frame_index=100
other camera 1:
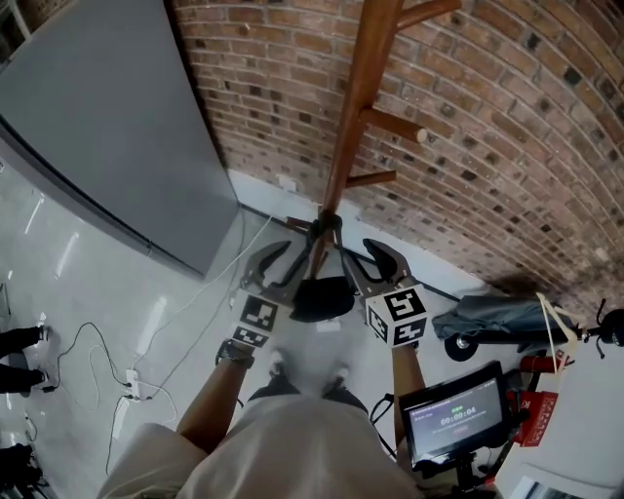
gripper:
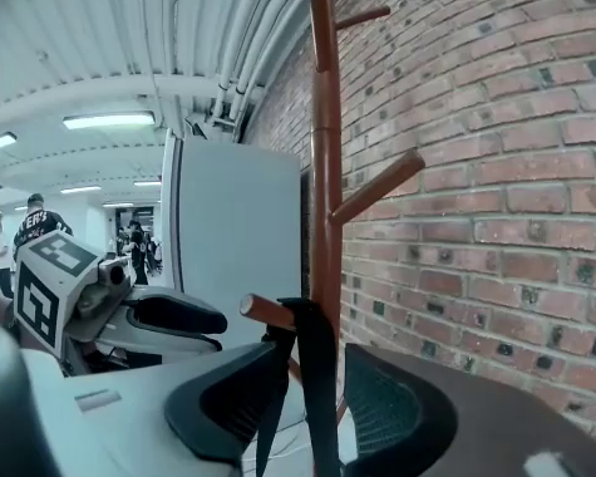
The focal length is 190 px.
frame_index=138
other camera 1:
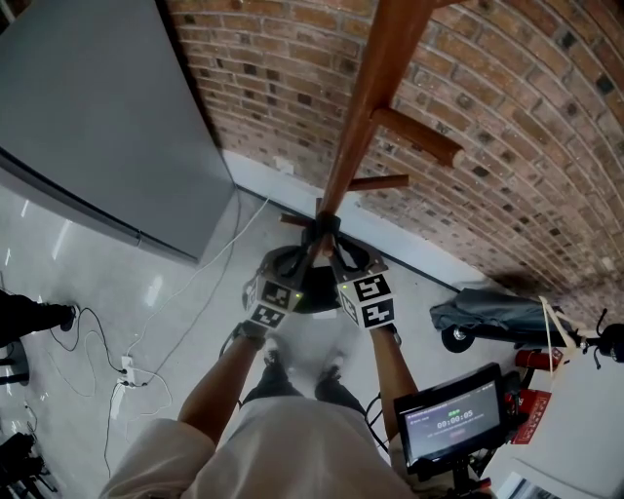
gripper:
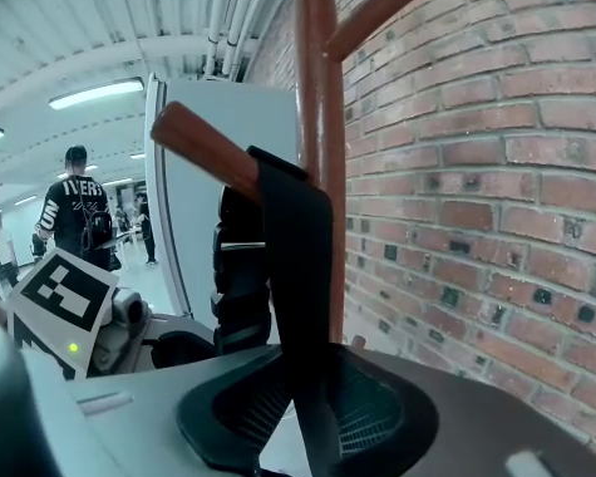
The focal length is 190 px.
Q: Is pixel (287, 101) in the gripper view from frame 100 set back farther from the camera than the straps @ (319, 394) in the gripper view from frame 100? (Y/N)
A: Y
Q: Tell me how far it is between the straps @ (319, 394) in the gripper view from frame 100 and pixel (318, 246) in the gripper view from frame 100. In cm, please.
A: 13.1
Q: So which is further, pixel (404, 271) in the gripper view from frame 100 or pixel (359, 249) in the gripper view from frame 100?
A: pixel (359, 249) in the gripper view from frame 100
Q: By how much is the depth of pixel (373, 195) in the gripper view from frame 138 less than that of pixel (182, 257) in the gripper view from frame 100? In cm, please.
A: 12.4
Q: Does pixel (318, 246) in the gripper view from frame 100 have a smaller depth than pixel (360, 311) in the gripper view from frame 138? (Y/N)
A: Y
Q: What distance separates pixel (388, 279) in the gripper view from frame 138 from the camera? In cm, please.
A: 47.5
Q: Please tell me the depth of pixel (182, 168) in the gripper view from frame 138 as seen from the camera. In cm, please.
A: 55.8
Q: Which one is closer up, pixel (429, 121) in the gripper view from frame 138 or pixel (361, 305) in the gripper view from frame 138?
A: pixel (429, 121) in the gripper view from frame 138
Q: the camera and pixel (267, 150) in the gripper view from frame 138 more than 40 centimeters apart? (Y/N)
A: Y
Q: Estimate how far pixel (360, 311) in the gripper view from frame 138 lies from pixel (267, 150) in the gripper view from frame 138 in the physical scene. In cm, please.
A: 66.6
